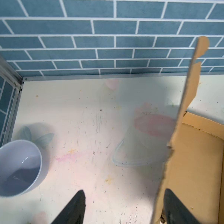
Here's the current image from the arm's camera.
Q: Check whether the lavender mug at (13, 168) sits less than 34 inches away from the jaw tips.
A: yes
